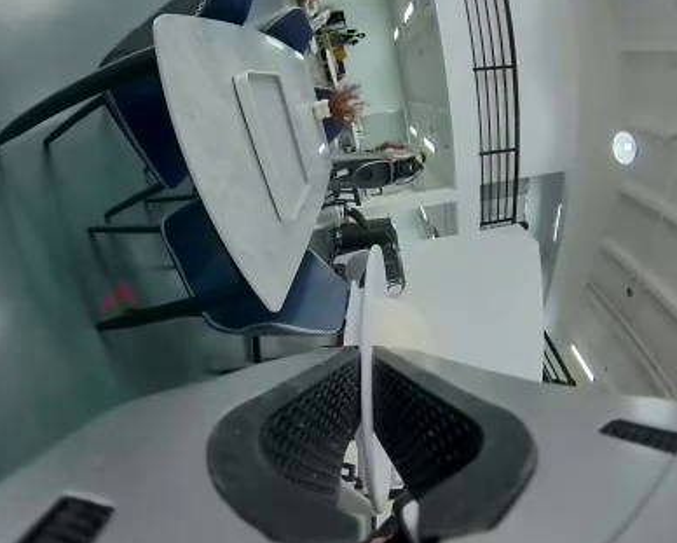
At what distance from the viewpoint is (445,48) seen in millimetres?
2956

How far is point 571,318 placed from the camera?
571.1cm

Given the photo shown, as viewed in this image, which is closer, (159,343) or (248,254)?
(248,254)

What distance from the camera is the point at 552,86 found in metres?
2.95

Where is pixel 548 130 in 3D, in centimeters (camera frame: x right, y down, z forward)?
(377.7, -237.8, 341.9)

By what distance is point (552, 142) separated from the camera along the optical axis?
3535 mm

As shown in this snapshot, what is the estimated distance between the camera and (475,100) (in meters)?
3.38

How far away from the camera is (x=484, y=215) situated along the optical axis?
4.67 metres

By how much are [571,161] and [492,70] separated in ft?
7.86

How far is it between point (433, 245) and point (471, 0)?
4.26m

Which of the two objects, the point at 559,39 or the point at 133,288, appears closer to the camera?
the point at 133,288

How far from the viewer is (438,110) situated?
4042 millimetres

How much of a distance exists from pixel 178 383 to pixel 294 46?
5.151 feet

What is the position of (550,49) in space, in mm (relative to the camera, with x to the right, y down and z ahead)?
(3549, -3531, 2586)

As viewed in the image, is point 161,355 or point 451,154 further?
point 451,154

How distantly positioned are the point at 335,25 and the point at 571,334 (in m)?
10.40

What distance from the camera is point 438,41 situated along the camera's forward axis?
3.00m

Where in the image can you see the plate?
(367, 325)
